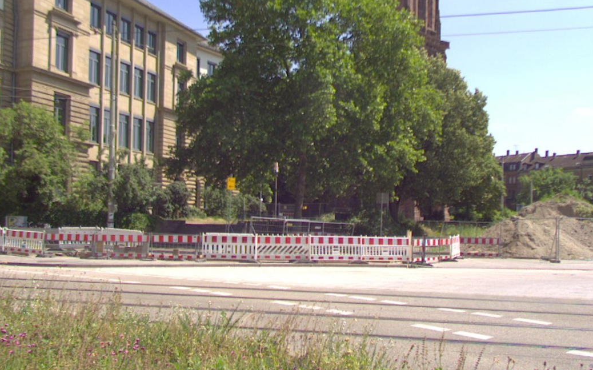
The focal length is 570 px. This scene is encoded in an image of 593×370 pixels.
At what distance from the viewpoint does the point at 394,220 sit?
48792mm

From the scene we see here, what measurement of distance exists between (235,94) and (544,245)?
1959 centimetres

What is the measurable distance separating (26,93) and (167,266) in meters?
24.9

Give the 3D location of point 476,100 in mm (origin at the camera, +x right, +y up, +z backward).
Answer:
(14566, 6636, -47007)

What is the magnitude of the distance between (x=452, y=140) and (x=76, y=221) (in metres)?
28.2

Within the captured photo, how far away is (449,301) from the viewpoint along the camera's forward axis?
37.2 ft

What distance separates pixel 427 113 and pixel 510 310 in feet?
95.2

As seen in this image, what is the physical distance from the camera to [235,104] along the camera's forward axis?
34.5m

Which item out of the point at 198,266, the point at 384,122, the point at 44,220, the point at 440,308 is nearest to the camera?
the point at 440,308

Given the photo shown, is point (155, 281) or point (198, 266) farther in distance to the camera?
point (198, 266)

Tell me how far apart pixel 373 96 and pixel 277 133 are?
8701 millimetres

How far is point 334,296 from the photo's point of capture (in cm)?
1170

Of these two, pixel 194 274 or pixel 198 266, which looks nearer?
pixel 194 274

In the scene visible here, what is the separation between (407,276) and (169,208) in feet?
114

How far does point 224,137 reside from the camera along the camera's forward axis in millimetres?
33687

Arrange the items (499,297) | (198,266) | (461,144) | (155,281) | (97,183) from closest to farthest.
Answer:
(499,297) < (155,281) < (198,266) < (97,183) < (461,144)

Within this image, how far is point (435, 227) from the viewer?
68.9 meters

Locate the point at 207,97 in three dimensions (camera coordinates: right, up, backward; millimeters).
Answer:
(-5187, 4926, -33150)

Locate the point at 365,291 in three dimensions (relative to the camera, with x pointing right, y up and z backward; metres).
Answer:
(1.56, -2.32, -12.72)

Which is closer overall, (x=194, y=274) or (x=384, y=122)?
(x=194, y=274)

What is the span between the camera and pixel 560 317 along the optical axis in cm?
955

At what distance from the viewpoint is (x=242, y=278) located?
15500mm

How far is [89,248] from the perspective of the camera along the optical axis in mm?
26704
